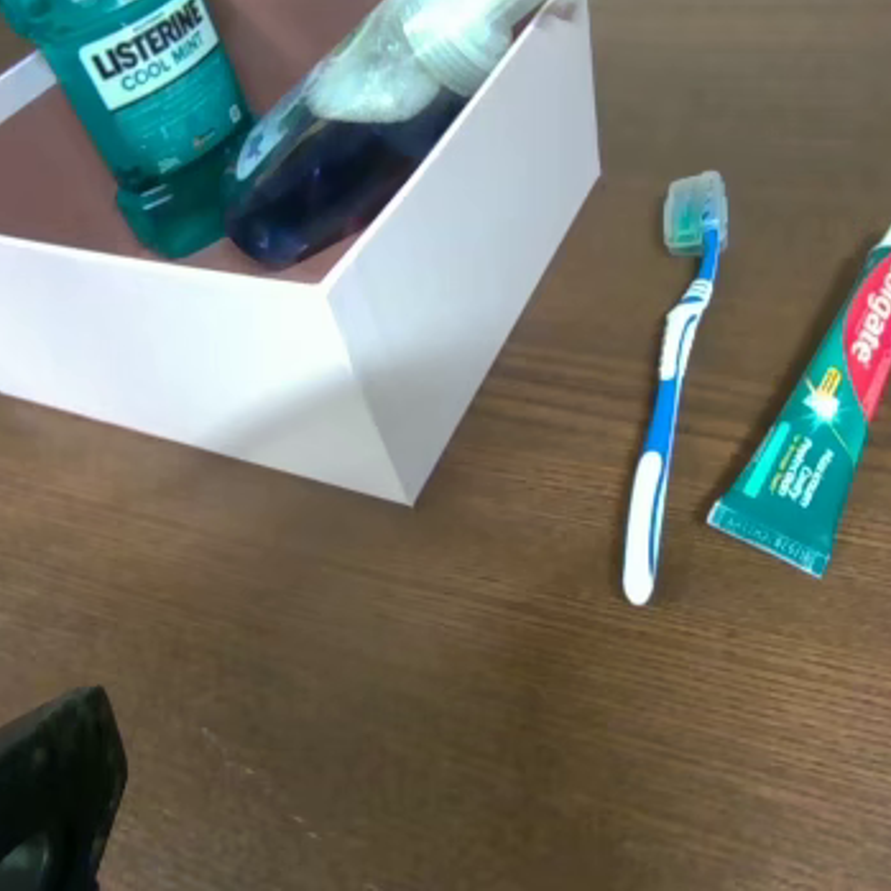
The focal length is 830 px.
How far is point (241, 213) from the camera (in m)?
0.326
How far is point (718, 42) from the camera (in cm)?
43.6
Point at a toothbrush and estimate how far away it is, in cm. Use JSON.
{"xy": [698, 205], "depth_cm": 32.5}
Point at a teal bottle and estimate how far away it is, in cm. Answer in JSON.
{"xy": [121, 26], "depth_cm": 30.9}
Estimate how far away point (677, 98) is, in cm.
40.6
